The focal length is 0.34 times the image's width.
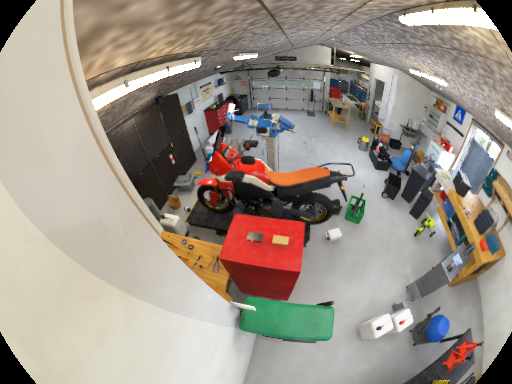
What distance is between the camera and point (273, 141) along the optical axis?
8.999 ft

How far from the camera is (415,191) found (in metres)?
2.673

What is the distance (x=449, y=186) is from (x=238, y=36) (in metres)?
4.192

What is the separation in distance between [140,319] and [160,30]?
84.1 centimetres

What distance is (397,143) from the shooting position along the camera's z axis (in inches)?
172.34

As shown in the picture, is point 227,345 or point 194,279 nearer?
point 194,279

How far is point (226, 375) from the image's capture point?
580 mm

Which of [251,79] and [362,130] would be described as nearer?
[362,130]

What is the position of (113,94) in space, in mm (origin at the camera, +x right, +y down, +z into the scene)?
(-665, -455, 538)

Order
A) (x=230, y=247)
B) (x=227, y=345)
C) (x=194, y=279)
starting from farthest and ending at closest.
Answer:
(x=230, y=247) → (x=227, y=345) → (x=194, y=279)

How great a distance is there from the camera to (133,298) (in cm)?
16.6

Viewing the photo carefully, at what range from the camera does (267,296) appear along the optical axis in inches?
76.01

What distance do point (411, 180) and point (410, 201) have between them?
51.7cm

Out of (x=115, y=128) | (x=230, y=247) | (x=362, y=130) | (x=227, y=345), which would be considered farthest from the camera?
(x=362, y=130)

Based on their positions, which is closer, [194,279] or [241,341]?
[194,279]

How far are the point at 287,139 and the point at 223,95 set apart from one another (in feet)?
11.598

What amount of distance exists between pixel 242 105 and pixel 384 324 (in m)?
7.877

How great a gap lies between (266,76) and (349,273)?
755.6 cm

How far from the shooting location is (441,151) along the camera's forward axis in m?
2.542

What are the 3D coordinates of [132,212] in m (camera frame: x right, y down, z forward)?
(-0.152, 0.025, 0.178)

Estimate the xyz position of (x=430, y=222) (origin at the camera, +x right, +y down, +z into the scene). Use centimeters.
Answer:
(337.4, 59.0, 216.1)

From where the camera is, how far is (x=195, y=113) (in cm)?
477.5

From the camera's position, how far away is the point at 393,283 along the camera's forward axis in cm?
189.1
